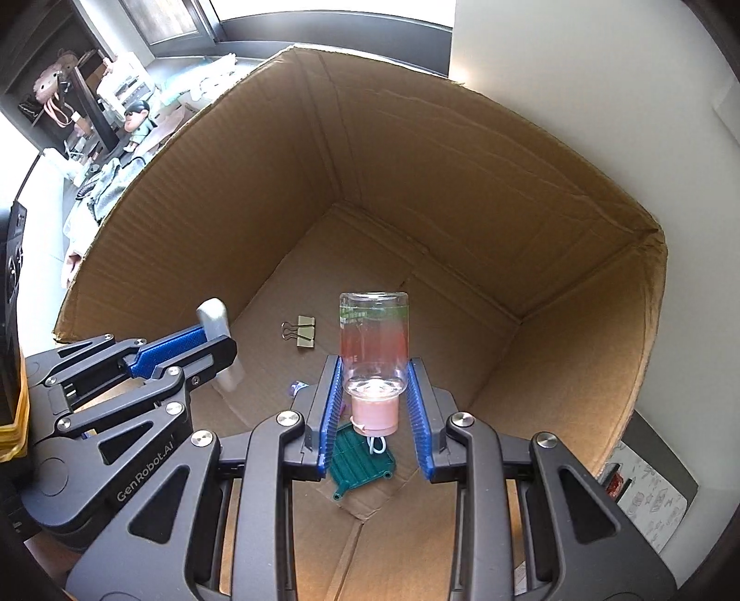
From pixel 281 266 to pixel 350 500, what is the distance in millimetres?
264

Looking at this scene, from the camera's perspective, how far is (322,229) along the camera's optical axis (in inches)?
11.97

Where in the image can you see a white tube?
(218, 324)

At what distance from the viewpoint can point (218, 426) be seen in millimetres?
253

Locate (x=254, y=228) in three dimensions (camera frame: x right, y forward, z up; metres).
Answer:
(-0.108, 0.246, 0.064)

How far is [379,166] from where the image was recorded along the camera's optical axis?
219 millimetres

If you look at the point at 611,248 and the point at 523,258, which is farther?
the point at 523,258

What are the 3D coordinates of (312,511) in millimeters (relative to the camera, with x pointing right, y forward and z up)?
(-59, 229, -222)

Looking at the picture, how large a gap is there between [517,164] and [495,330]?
168mm

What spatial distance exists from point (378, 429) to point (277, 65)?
24.4 cm

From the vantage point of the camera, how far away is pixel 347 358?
0.114 metres

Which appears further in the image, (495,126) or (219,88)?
(219,88)

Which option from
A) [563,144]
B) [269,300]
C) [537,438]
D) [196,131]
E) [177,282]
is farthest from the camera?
[269,300]

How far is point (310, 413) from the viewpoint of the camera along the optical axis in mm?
83

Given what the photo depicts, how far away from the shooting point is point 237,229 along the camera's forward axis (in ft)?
0.758

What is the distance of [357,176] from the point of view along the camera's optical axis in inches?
9.95

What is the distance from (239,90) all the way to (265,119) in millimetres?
37

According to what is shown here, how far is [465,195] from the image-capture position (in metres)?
0.181

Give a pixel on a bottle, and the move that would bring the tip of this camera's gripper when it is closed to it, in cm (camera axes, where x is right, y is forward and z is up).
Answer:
(373, 338), offset (0.1, -1.9, 2.1)
